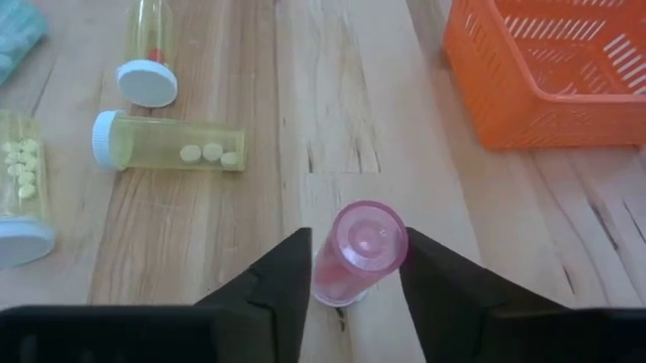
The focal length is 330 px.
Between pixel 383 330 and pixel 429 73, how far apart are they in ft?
0.528

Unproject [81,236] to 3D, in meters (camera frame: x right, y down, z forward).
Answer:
(-0.104, 0.023, 0.140)

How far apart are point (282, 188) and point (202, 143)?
0.045 meters

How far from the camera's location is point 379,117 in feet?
0.631

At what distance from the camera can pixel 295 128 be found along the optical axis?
18.0cm

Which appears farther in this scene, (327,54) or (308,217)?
(327,54)

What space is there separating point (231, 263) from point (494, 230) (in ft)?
0.431

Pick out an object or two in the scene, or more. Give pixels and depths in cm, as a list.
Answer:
- orange basket (565, 101): 13.7 cm
- pink bottle (355, 251): 8.9 cm

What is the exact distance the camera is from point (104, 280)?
133mm

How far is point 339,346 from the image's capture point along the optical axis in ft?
0.442

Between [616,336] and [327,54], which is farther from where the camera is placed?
[327,54]

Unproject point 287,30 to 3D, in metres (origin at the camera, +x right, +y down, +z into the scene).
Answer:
(-0.024, -0.100, 0.214)

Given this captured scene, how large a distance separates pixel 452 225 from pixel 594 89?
0.536 feet

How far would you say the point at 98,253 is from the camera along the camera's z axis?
0.451 feet

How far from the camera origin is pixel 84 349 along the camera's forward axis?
1.43 inches

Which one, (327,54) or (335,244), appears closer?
(335,244)

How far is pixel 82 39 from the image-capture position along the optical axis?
0.615 feet

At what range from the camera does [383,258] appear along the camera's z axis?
88mm
